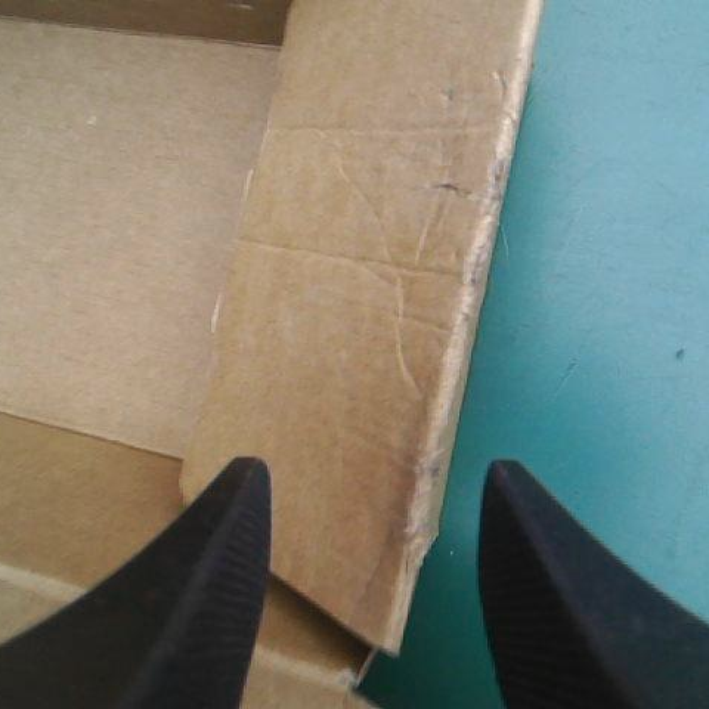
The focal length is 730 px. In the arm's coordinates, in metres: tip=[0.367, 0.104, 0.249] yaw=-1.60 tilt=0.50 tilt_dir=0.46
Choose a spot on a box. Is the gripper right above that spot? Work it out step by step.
Box: at (198, 225)
Going straight down, the gripper lands at: (427, 470)
Error right in the image: about -0.116 m
Error up in the image: about 0.084 m
Image right, in the arm's axes = (cos(yaw), sin(yaw)) = (cos(-1.60), sin(-1.60)) = (-0.029, -1.000)
Image up, in the arm's axes = (-sin(yaw), cos(yaw)) = (1.000, -0.029)
Move = error right * image right + error up * image up = -0.116 * (-0.029, -1.000) + 0.084 * (1.000, -0.029) = (0.087, 0.114) m
Goal = tip + move = (0.367, 0.104) + (0.087, 0.114) = (0.454, 0.218) m
Distance to move = sqrt(0.087^2 + 0.114^2) = 0.143 m
Lined up (within 0.02 m)? 0.143 >= 0.02, so no
